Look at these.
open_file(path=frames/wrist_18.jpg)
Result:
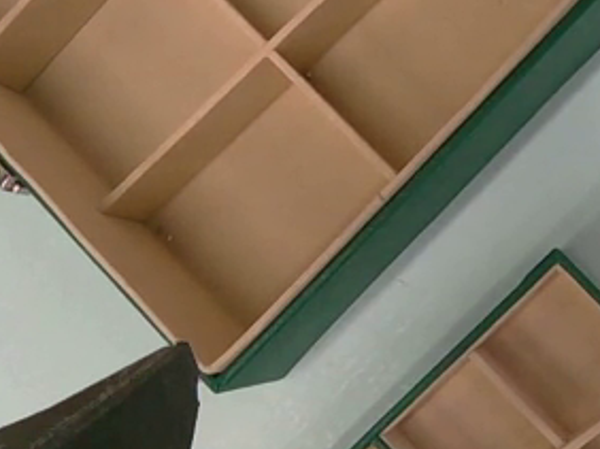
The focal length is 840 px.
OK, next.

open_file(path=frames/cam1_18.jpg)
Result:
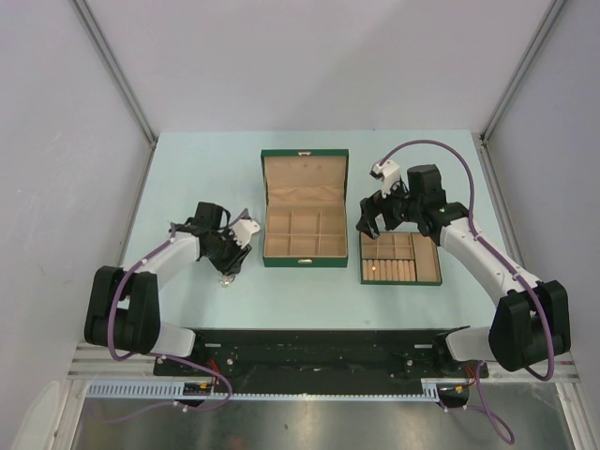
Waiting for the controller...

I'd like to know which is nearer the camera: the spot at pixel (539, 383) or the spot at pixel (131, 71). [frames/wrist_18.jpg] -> the spot at pixel (539, 383)
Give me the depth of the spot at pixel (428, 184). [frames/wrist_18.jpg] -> 0.255m
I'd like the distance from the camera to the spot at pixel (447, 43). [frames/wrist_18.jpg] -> 0.300m
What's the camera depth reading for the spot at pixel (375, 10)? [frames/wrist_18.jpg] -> 0.309m
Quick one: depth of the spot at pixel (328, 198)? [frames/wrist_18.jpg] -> 0.308m
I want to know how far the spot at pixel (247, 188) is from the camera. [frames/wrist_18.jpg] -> 0.318m
